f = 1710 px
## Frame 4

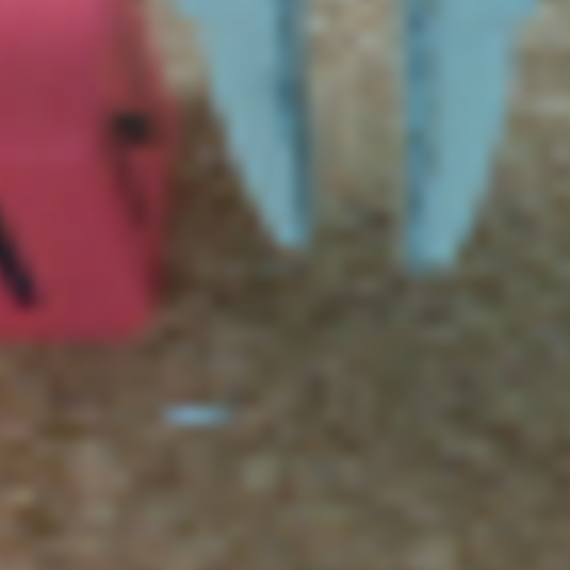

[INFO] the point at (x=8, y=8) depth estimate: 175 millimetres
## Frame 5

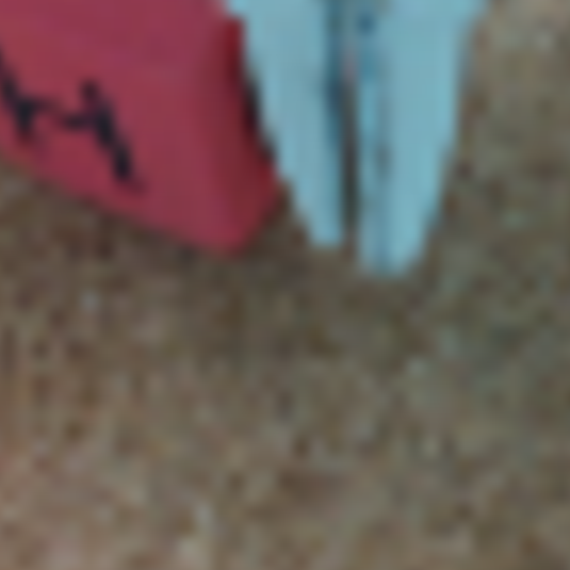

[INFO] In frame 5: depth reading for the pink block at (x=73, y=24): 163 millimetres
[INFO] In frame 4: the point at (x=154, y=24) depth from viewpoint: 218 millimetres
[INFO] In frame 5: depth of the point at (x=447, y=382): 185 millimetres
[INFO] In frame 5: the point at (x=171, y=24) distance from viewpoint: 160 millimetres
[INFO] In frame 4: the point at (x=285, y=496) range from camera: 184 millimetres
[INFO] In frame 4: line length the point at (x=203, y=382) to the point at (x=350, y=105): 41 millimetres
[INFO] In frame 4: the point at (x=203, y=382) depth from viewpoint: 192 millimetres
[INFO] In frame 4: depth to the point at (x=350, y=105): 209 millimetres
